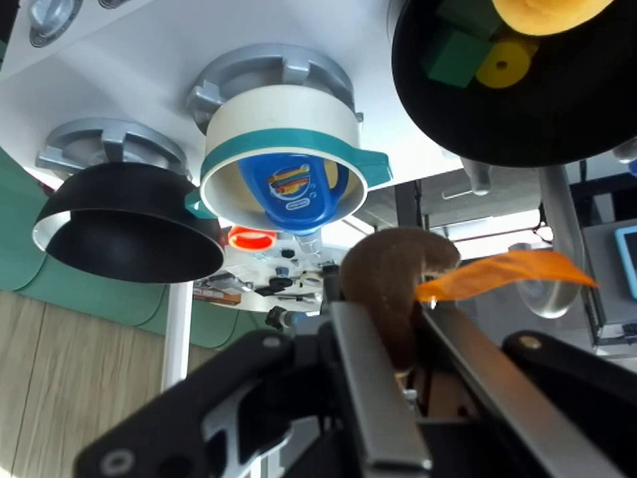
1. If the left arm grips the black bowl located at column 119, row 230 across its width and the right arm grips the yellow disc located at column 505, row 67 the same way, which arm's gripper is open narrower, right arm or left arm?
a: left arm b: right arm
b
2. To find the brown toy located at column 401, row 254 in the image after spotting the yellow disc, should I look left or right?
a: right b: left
b
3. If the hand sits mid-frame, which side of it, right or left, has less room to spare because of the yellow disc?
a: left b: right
b
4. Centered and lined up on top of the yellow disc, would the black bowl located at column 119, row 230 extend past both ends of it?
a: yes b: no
a
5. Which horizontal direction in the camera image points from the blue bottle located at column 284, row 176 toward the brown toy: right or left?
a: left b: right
b
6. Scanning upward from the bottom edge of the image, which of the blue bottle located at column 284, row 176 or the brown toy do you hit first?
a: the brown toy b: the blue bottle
a
